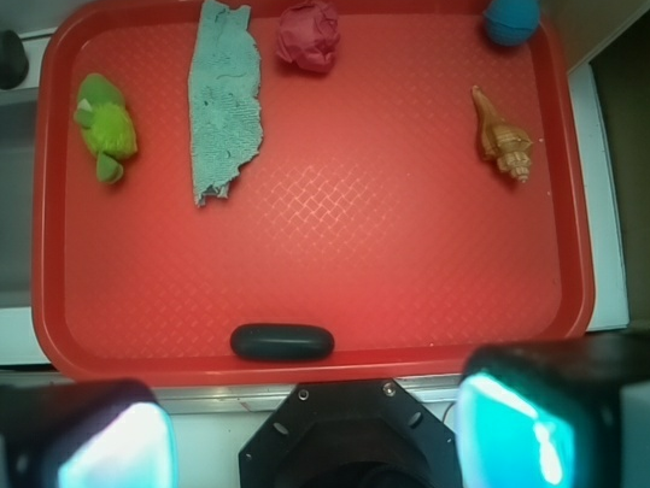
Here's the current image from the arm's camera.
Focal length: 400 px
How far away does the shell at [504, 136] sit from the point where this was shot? 28.6 cm.
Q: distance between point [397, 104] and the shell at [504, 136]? 8.5 cm.
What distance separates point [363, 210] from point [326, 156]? 5.1 cm.
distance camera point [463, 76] 32.1 cm.
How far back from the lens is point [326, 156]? 30.8 cm.
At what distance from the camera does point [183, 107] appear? 31.1 cm.
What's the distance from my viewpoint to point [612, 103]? 31.0 cm.
